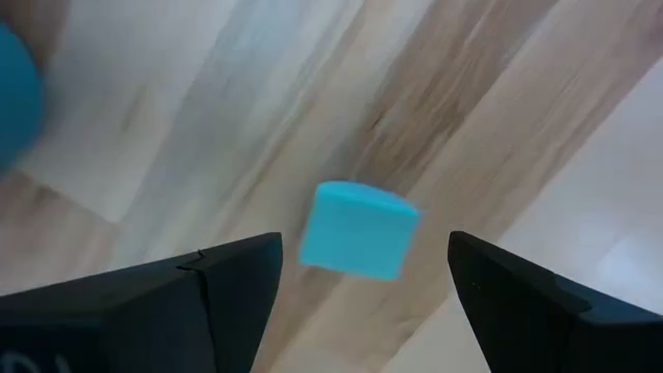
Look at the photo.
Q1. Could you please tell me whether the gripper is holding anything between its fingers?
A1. No, the gripper's fingers are open and not holding anything.

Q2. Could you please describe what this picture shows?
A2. A small light-blue block lies on a wood-grain surface between two dark gripper fingers, with part of another blue object visible at the left edge.

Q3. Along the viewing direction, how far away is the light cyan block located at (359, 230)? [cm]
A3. 11.6

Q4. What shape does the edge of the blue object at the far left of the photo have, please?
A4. Its visible edge is rounded.

